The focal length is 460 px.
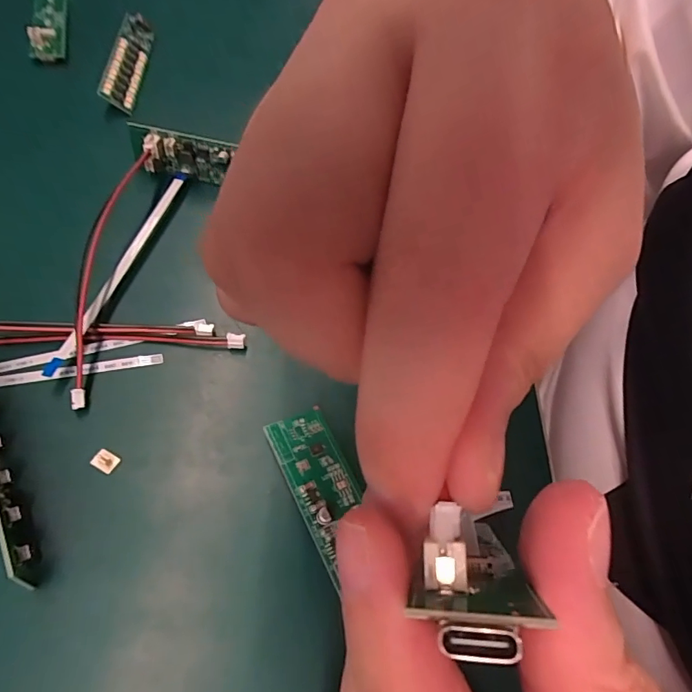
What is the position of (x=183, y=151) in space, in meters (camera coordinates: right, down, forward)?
(-0.076, -0.092, 0.224)

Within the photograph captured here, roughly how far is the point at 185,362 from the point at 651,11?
9.88 inches

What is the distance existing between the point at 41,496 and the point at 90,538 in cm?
2.2

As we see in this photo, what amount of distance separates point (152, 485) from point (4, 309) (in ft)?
1.06

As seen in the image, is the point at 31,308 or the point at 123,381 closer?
the point at 123,381

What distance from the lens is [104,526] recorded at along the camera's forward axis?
15.0 centimetres

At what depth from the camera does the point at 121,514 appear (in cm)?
15.2

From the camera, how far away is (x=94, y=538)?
147 mm

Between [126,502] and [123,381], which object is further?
[123,381]

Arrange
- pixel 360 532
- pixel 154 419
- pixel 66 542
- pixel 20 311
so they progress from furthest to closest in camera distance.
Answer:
pixel 20 311 > pixel 154 419 > pixel 66 542 > pixel 360 532

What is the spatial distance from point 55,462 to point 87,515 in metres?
0.02

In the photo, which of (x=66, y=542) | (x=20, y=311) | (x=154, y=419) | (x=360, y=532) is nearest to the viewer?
(x=360, y=532)

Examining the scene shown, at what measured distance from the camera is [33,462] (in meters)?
0.16

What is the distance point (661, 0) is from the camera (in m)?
0.20

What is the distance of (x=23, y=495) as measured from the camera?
0.15m

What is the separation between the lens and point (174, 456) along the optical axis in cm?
16.4

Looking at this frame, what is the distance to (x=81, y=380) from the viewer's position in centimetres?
17.5

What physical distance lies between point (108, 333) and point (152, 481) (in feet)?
0.20

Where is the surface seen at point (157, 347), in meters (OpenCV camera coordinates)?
(-0.074, 0.001, 0.186)

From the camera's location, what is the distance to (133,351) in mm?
184

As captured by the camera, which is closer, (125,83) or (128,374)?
(128,374)

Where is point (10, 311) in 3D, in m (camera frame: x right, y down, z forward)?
(-0.276, -0.028, 0.390)

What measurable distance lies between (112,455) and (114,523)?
23mm
